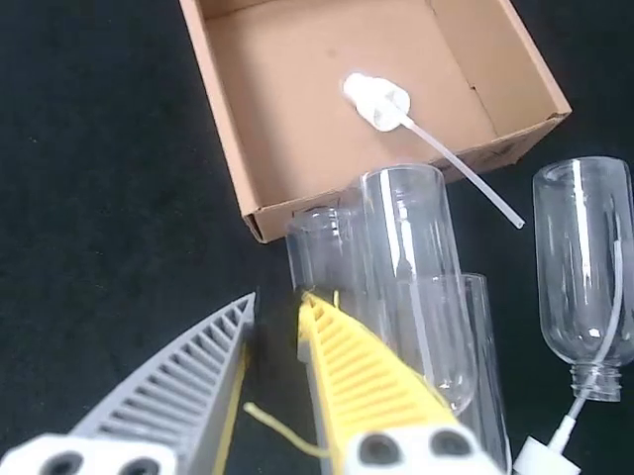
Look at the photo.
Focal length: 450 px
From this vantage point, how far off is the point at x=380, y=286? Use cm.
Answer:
The picture puts the point at x=380, y=286 at a depth of 17.3 centimeters.
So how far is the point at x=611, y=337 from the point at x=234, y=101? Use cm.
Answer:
The direct distance between the point at x=611, y=337 and the point at x=234, y=101 works out to 23.2 centimeters.
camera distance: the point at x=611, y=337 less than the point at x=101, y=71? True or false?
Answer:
True
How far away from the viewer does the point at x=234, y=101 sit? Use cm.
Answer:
The depth of the point at x=234, y=101 is 27.8 centimeters.
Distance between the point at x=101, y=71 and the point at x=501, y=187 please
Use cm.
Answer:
The straight-line distance between the point at x=101, y=71 and the point at x=501, y=187 is 25.5 centimeters.
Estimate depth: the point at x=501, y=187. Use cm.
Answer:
From where the picture was taken, the point at x=501, y=187 is about 25.1 centimeters away.
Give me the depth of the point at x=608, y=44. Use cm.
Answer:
The z-distance from the camera to the point at x=608, y=44 is 27.5 centimeters.
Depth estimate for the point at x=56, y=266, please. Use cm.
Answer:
The camera is separated from the point at x=56, y=266 by 25.4 centimeters.
